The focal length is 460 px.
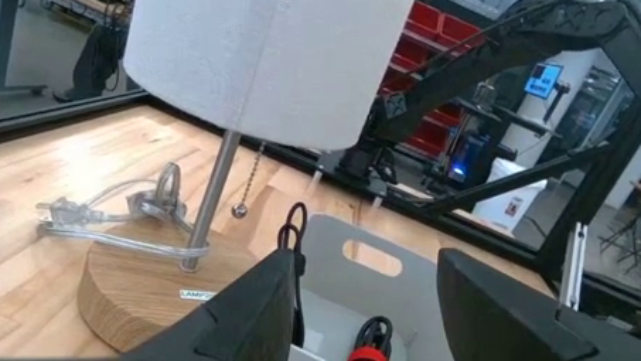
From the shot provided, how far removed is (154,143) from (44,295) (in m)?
0.354

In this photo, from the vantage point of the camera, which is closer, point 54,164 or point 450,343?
point 450,343

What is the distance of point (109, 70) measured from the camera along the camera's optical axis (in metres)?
2.874

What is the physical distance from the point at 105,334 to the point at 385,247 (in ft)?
0.825

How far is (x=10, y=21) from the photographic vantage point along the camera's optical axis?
8.665ft

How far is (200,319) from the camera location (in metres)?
0.069

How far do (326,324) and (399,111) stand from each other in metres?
0.379

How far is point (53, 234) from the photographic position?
381 millimetres

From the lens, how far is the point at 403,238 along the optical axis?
28.51 inches

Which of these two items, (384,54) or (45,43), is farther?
(45,43)

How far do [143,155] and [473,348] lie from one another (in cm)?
58.1

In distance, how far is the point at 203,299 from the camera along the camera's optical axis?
322mm

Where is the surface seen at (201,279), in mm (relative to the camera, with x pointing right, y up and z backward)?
(-89, -74, -342)

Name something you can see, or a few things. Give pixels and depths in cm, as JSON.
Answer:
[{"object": "grey tray", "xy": [365, 344], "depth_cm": 36.3}]

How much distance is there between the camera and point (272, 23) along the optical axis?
0.223 meters

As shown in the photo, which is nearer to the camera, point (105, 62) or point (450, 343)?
point (450, 343)

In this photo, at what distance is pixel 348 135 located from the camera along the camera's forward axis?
0.280m

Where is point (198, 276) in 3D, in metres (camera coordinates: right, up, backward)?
(-0.091, -0.072, -0.342)
